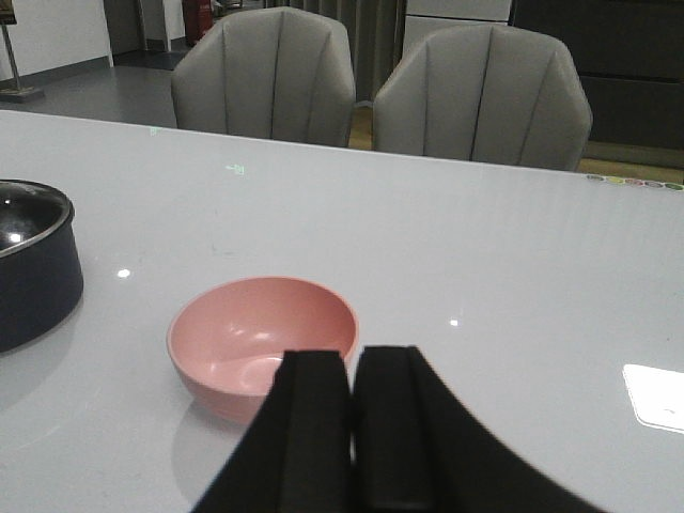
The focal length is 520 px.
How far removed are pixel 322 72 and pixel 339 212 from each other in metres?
0.714

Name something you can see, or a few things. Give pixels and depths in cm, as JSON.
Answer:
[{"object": "bowl", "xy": [261, 342], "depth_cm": 42.4}]

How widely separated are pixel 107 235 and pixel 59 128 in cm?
45.2

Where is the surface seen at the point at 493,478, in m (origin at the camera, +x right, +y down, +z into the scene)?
(0.021, 0.031, 0.071)

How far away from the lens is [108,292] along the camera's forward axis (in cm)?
50.2

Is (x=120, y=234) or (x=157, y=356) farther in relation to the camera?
(x=120, y=234)

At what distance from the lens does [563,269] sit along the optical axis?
57.2 centimetres

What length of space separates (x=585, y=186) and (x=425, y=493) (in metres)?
0.805

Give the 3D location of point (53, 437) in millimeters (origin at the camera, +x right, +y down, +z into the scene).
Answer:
(-191, 130, 355)

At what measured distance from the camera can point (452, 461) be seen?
0.075 meters

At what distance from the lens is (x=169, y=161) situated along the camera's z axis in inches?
32.04

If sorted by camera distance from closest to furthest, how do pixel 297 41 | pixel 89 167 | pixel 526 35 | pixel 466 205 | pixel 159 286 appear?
pixel 159 286 < pixel 466 205 < pixel 89 167 < pixel 526 35 < pixel 297 41

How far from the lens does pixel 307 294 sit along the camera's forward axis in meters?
0.427

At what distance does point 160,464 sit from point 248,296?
139mm

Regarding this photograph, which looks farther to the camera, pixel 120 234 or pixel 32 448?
pixel 120 234

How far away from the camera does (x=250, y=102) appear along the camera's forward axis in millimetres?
1386

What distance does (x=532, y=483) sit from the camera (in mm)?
70

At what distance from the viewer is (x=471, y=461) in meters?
0.075
